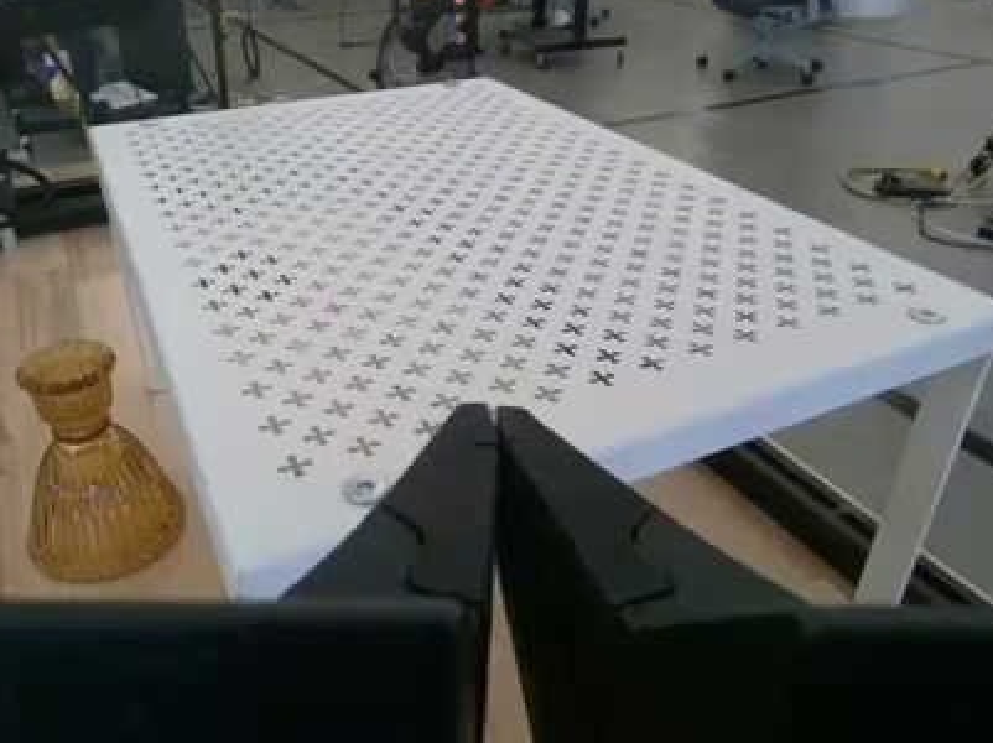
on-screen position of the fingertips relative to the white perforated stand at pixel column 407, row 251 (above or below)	below
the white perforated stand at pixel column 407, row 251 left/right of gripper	left
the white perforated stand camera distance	26 centimeters
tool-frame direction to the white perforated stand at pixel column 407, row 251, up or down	down
